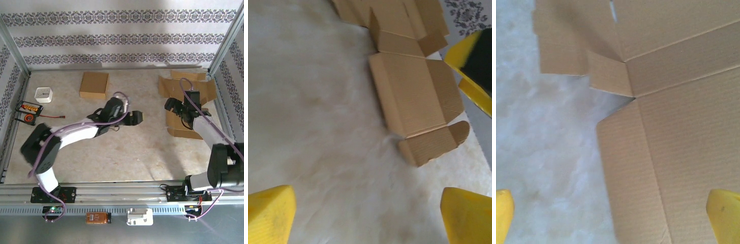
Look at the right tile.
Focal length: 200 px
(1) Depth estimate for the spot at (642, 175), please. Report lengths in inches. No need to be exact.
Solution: The depth is 8 inches.
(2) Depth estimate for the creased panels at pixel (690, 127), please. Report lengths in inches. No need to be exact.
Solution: The depth is 8 inches.
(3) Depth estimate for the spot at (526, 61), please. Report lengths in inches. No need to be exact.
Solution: The depth is 11 inches.
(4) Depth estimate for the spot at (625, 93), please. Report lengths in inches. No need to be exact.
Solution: The depth is 8 inches.
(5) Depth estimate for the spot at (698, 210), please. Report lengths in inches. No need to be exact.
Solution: The depth is 7 inches.
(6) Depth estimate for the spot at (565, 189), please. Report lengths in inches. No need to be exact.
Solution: The depth is 9 inches.
